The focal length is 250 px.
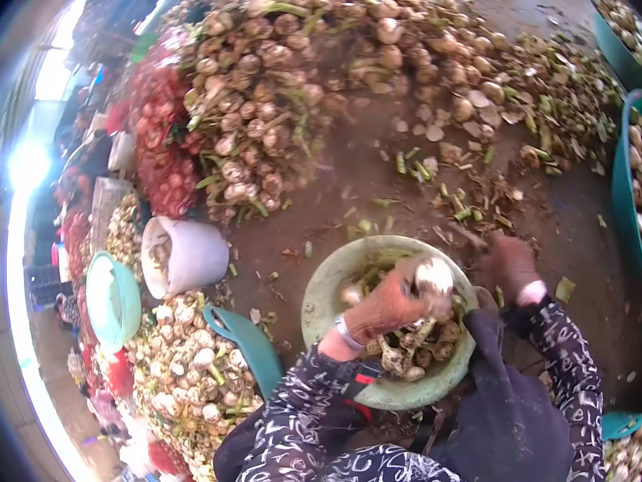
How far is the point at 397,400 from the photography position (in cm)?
41.7

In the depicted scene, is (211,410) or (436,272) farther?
(211,410)

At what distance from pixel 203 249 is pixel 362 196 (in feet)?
1.577

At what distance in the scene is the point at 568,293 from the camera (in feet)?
1.058

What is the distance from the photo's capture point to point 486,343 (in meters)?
0.220

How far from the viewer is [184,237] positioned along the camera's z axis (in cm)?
63.5

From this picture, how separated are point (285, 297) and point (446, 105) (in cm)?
64.2

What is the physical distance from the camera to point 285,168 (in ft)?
1.918

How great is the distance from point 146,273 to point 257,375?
512 mm

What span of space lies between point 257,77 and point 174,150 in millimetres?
417

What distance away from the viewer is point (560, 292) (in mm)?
331

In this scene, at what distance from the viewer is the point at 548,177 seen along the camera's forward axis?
35.0cm

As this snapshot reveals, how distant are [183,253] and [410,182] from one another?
0.615 meters

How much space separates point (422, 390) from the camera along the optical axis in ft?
1.335

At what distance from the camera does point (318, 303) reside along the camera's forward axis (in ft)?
1.697

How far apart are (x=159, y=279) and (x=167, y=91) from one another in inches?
23.40

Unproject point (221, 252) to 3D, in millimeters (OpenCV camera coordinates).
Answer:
(-324, 34, 760)

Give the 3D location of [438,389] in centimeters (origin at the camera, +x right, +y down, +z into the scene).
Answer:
(22.0, 28.6, 37.5)

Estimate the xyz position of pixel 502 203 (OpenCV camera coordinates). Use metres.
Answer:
(0.375, -0.086, 0.410)
